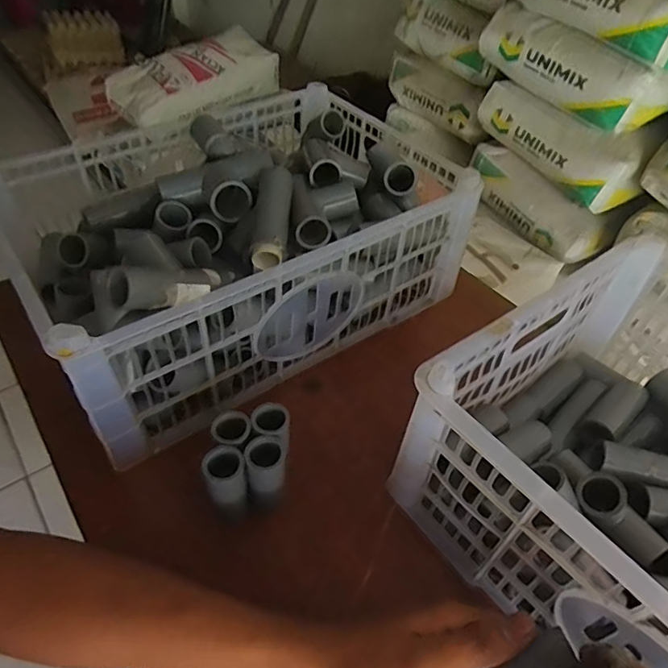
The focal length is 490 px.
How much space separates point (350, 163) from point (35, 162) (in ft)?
1.123

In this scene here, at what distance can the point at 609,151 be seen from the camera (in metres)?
0.938

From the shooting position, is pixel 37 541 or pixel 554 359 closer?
pixel 37 541

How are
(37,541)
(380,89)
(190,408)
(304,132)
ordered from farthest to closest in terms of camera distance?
(380,89), (304,132), (190,408), (37,541)

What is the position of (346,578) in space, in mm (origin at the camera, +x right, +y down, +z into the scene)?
(9, 181, 361)

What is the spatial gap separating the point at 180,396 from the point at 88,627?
17.1 centimetres

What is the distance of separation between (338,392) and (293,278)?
130 millimetres

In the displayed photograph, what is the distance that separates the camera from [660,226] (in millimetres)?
926

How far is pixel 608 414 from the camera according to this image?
424 mm

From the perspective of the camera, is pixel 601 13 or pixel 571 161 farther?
pixel 571 161

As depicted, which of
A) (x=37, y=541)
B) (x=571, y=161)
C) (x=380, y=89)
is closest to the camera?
(x=37, y=541)

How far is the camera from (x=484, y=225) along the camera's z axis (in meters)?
1.049

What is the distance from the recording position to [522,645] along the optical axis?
253 millimetres

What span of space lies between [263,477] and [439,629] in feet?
0.480

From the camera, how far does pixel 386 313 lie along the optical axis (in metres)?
0.533

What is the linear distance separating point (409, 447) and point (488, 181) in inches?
37.57

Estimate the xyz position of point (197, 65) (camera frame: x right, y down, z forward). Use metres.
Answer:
(-0.461, -0.900, 1.682)

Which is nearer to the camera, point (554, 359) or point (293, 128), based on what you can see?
point (554, 359)

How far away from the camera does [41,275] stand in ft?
1.712

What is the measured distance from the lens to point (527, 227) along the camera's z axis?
112.1 cm

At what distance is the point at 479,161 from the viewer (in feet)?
3.831

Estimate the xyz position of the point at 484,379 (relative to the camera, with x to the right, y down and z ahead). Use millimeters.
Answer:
(114, 35, 377)

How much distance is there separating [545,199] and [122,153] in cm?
87.9
